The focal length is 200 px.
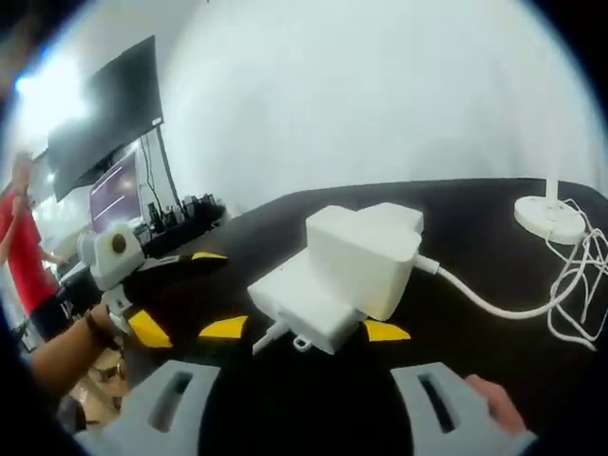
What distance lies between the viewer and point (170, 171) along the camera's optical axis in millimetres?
1998

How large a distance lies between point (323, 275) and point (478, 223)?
0.772 feet

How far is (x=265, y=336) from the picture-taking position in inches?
5.26

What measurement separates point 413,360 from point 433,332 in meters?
0.06

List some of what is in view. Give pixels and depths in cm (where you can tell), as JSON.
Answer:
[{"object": "big white plug", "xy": [366, 256], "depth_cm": 9.5}, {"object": "lamp", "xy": [551, 214]}]

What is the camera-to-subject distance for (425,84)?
35.0 centimetres

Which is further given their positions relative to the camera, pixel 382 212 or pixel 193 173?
pixel 193 173

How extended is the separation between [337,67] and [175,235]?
123.0 cm

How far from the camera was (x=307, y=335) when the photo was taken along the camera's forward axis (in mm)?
124

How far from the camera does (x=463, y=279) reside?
5.14 inches

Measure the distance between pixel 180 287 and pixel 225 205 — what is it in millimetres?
1130

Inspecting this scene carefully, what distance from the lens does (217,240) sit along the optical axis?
0.47 m

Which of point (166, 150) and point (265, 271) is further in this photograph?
point (166, 150)

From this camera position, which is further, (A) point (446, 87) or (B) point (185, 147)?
(B) point (185, 147)

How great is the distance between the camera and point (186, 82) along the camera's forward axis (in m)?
1.04

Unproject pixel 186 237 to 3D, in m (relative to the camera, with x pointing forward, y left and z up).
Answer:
(1.141, 0.769, -0.045)

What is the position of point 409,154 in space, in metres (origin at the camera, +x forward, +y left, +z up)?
(0.479, -0.292, 0.212)

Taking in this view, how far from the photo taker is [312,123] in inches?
25.00
